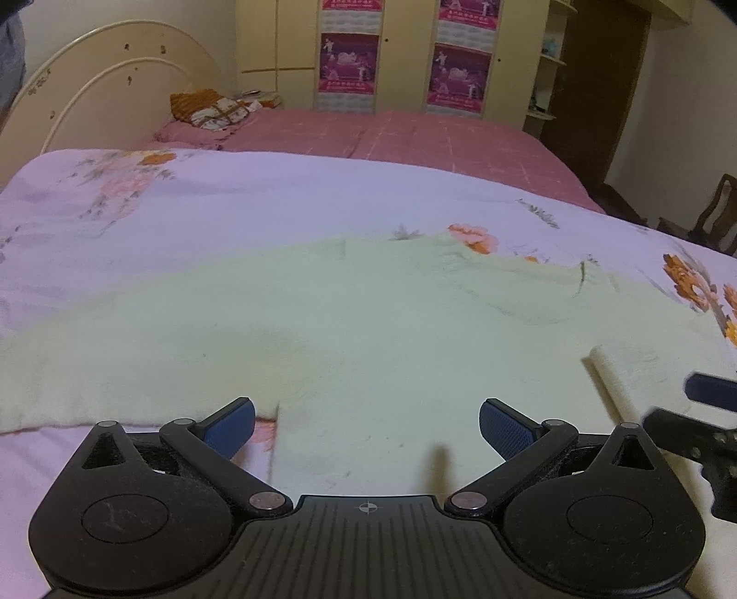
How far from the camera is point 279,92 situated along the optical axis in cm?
204.9

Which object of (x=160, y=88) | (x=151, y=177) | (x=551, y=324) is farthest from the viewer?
(x=160, y=88)

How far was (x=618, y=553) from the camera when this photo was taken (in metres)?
0.036

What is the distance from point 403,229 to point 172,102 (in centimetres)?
172.4

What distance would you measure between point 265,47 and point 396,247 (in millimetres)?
2479

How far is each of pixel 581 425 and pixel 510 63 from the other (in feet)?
8.401

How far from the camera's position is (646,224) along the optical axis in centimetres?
228.6

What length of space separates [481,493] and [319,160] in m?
0.443

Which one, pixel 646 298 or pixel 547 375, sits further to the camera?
pixel 646 298

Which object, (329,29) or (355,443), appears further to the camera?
(329,29)

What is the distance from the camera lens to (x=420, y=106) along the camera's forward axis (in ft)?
6.859

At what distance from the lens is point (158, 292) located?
0.242 meters

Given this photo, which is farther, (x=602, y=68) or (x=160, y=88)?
(x=602, y=68)

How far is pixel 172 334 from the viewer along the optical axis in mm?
218

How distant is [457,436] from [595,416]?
0.355 ft

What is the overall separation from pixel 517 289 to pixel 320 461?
8.43 inches

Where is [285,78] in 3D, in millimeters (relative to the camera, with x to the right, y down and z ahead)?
(-597, -1709, 1965)

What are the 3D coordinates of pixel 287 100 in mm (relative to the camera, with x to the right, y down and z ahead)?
(-597, -1586, 2094)

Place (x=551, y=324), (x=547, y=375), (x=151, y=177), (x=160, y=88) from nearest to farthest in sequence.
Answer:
(x=547, y=375), (x=551, y=324), (x=151, y=177), (x=160, y=88)

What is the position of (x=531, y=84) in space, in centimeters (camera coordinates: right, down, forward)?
(116.4, -168.3, 184.8)

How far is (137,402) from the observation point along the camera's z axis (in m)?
0.179

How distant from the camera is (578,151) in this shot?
2.530m

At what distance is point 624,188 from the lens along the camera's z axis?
8.309 feet
